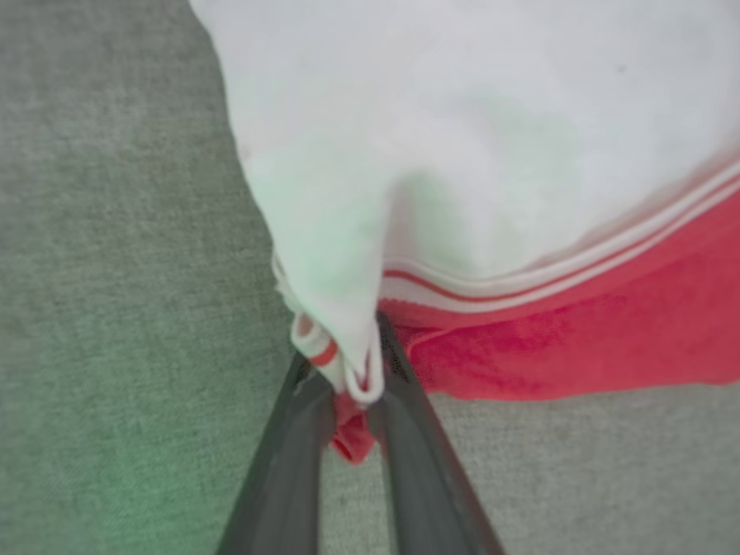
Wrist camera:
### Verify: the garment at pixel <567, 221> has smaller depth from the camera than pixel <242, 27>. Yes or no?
no

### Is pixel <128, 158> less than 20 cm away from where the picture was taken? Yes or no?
yes

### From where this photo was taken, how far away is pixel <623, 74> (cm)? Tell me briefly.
The z-distance from the camera to pixel <623, 74> is 9.8 cm.

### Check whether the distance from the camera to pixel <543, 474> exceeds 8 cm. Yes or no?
yes

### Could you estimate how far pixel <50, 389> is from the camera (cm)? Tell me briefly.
The range from the camera to pixel <50, 389> is 8.8 cm.

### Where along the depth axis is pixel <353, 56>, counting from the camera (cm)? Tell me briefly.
The distance between the lens and pixel <353, 56> is 8.2 cm.

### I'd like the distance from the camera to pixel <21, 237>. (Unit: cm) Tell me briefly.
The picture puts pixel <21, 237> at a depth of 8.2 cm.

